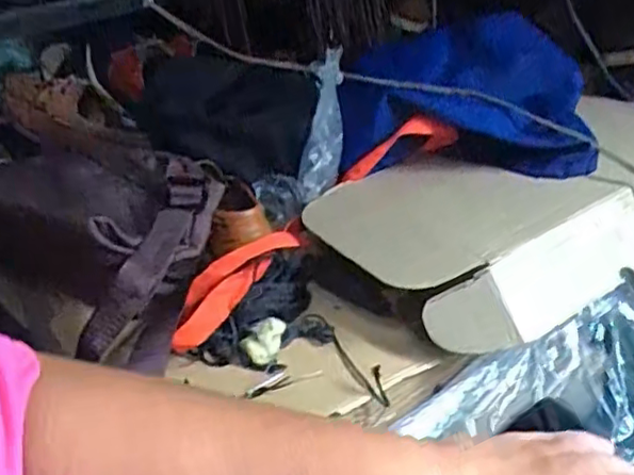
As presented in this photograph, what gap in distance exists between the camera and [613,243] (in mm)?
560

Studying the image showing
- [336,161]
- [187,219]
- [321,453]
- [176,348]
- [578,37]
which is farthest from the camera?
[578,37]

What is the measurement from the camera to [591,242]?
55.2 cm

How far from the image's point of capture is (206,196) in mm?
610

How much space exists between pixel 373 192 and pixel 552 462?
371 mm

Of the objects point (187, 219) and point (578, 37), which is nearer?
point (187, 219)

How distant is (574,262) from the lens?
1.786ft

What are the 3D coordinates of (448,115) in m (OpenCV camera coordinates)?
(0.128, -0.119, 0.641)

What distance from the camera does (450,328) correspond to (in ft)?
1.699

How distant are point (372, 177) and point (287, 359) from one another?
8.64 inches

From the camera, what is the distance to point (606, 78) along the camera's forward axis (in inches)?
29.94

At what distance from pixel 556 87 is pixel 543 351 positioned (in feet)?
0.930

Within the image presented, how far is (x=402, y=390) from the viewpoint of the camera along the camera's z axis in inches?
21.16

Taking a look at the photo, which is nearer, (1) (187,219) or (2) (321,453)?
(2) (321,453)

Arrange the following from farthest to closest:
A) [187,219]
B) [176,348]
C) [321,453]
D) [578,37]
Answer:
[578,37]
[187,219]
[176,348]
[321,453]

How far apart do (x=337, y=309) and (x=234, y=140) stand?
0.296m

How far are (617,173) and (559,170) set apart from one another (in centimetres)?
5.1

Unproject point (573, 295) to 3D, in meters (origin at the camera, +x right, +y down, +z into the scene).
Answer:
(0.215, 0.049, 0.544)

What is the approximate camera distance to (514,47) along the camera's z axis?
0.717m

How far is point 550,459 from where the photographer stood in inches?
11.84

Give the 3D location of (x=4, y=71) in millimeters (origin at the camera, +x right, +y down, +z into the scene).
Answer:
(-462, -245, 1010)

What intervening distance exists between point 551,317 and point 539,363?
7.1 cm
